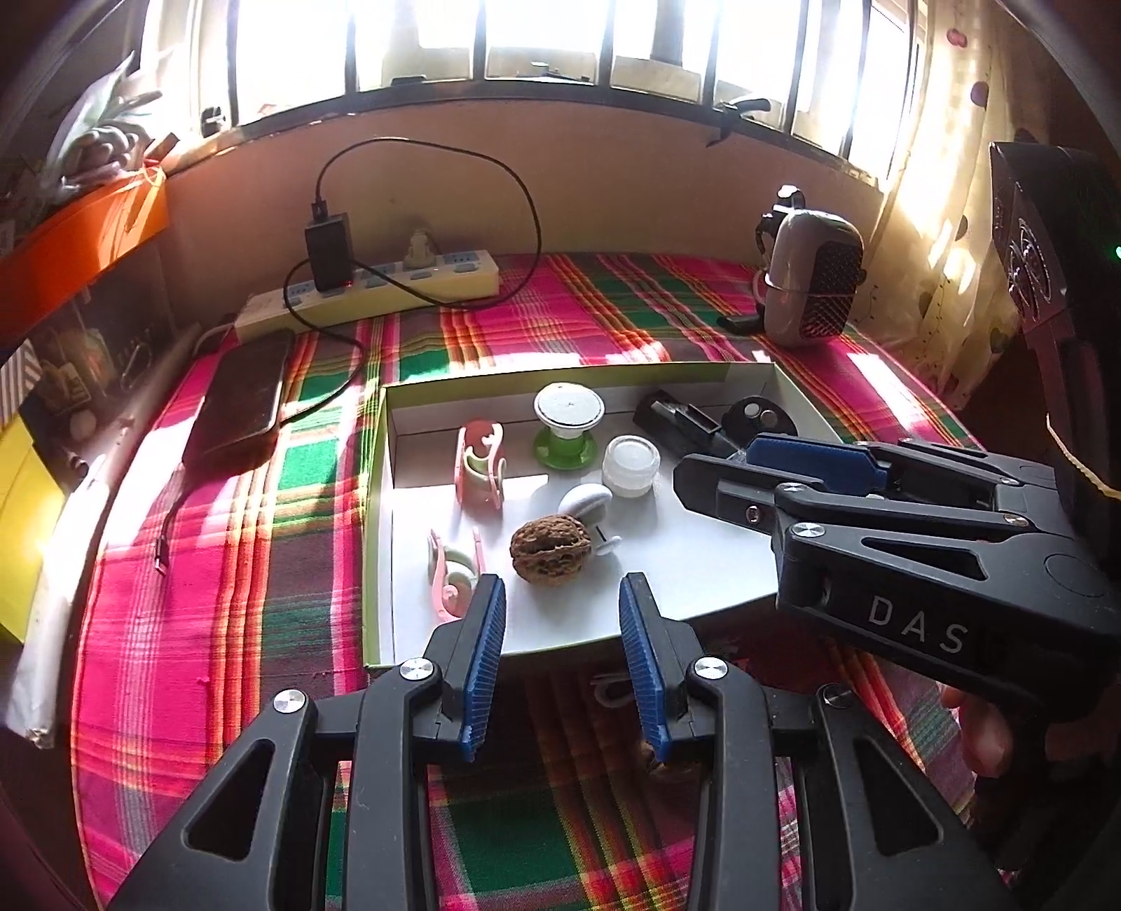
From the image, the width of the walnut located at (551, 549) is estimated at 3.1 cm.
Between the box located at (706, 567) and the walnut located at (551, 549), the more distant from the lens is the box.
